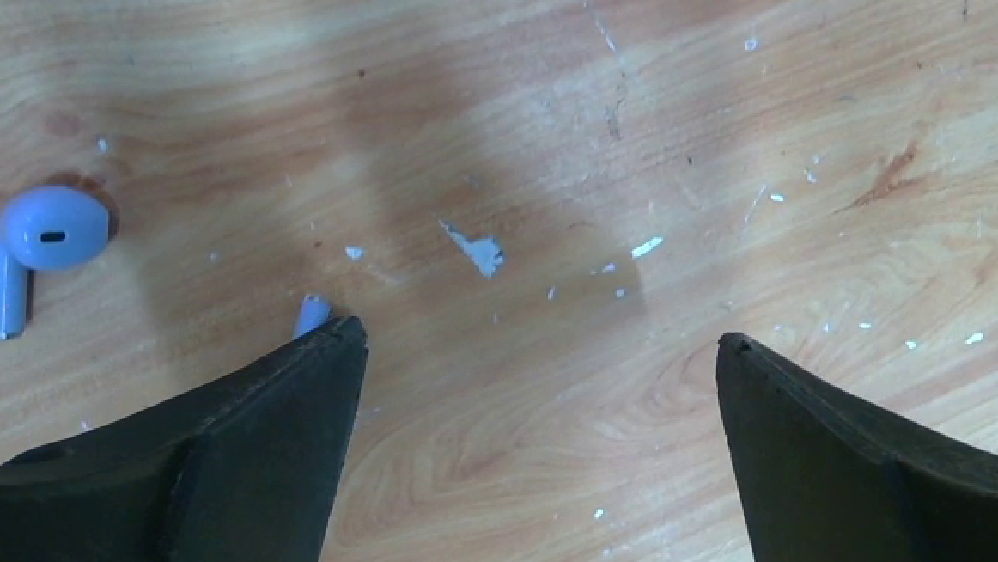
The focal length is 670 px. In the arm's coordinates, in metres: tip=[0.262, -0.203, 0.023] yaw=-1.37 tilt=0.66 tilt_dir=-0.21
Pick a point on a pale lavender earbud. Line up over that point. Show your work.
Pale lavender earbud: pixel (54, 227)
Where the gripper would land: (516, 316)
Error right in the picture ≈ -0.089 m
Error up in the picture ≈ 0.029 m
Picture right, in the arm's axes = (cos(yaw), sin(yaw)) = (cos(-1.37), sin(-1.37)) = (0.199, -0.980)
Picture up, in the arm's axes = (-sin(yaw), cos(yaw)) = (0.980, 0.199)
Move = error right * picture right + error up * picture up = -0.089 * (0.199, -0.980) + 0.029 * (0.980, 0.199) = (0.011, 0.093) m
Goal = tip + move = (0.262, -0.203) + (0.011, 0.093) = (0.273, -0.110) m
Distance to move = sqrt(0.011^2 + 0.093^2) = 0.094 m
Already lined up (within 0.02 m)? 0.094 >= 0.02, so no
